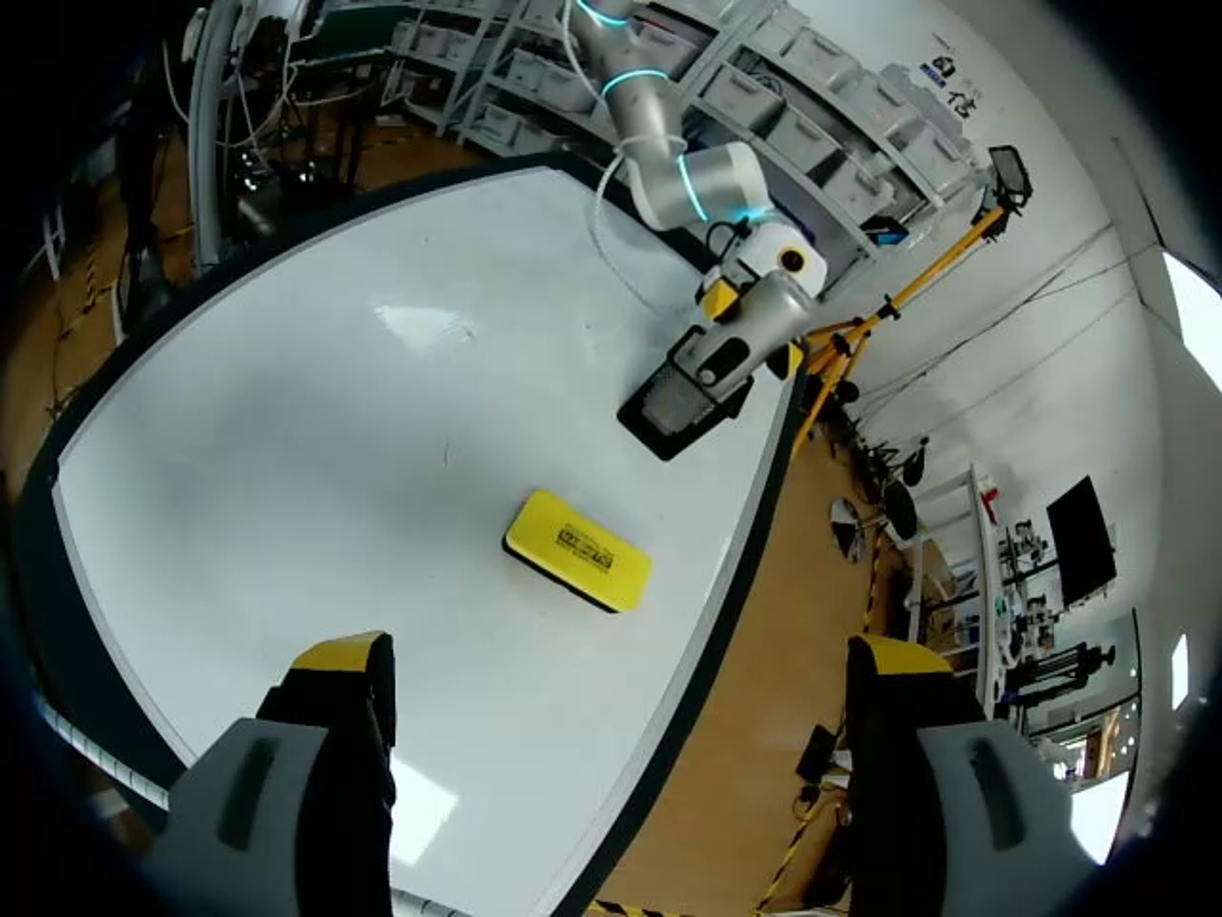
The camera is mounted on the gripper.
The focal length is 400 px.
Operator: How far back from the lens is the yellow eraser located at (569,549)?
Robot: 279 mm.
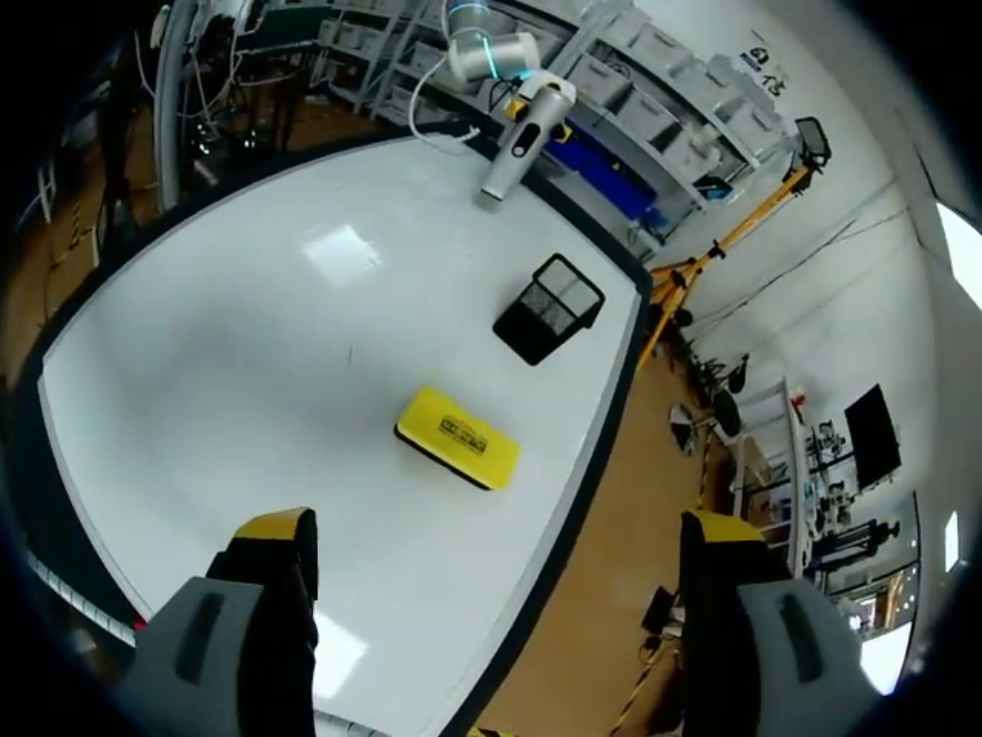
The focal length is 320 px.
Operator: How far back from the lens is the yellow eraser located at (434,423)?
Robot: 267 mm.
